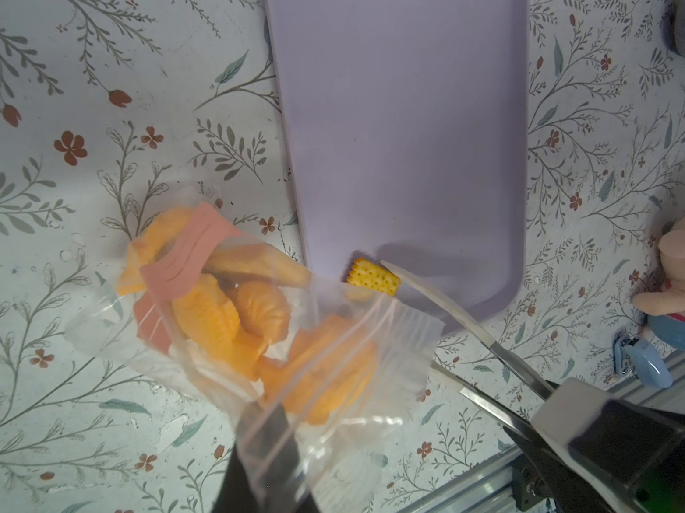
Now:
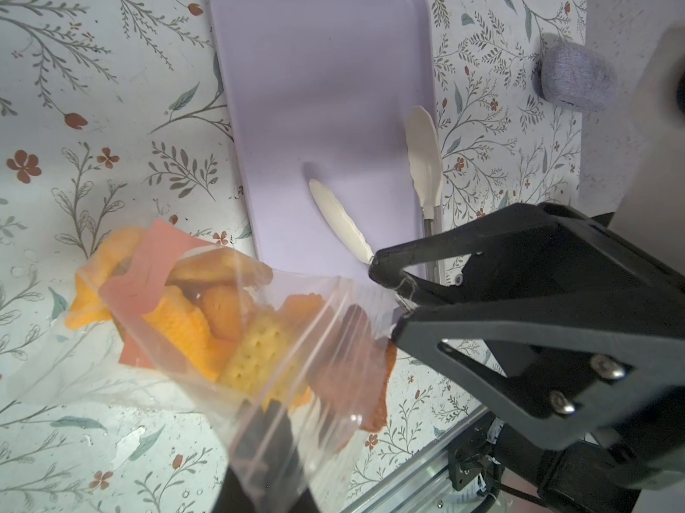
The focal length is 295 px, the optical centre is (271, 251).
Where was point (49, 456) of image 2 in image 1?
[98, 435]
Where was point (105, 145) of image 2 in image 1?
[149, 124]
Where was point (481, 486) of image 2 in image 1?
[550, 509]
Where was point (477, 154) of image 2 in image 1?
[577, 125]
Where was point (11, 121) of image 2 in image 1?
[58, 100]
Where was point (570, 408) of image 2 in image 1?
moved
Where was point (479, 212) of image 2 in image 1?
[574, 197]
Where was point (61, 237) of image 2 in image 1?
[107, 221]
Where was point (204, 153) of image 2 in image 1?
[252, 131]
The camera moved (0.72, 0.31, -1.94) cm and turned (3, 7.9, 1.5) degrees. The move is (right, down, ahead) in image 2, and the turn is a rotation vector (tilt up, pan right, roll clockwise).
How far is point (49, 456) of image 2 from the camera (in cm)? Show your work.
Same point in image 1: (98, 435)
Lens distortion: small, but non-square pixels can throw off triangulation
Depth by eye ~ 19.8 cm
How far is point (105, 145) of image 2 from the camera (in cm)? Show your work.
Same point in image 1: (149, 124)
Lens distortion: small, but non-square pixels can throw off triangulation
Depth by eye ~ 19.1 cm
